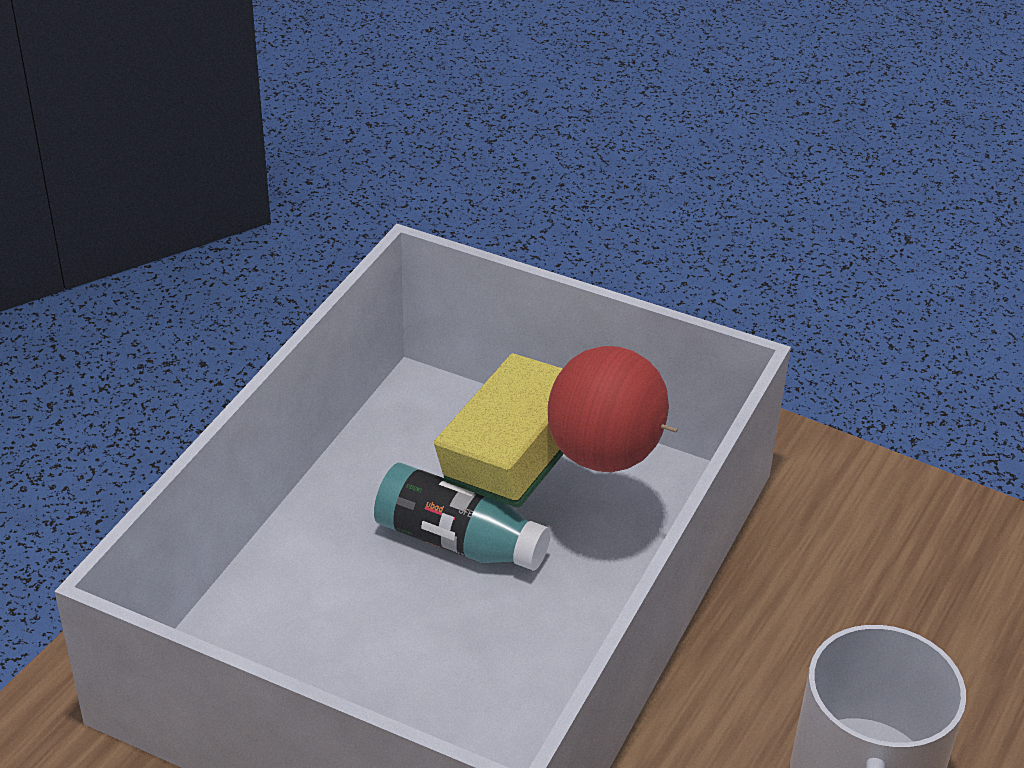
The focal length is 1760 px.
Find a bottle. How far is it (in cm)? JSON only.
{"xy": [458, 519], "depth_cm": 115.3}
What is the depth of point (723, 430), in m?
1.233
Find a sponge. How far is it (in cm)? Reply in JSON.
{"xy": [503, 434], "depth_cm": 114.1}
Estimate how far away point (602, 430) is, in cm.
108.9
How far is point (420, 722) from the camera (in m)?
1.075
